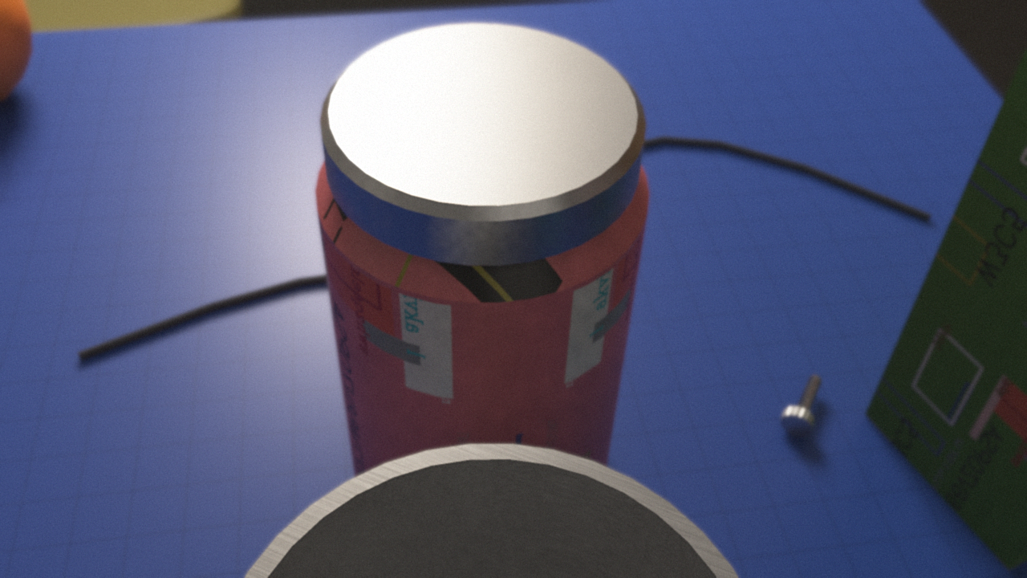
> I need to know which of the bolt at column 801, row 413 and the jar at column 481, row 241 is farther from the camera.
bolt
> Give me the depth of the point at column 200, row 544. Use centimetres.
27.3
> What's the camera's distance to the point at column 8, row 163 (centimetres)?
38.2
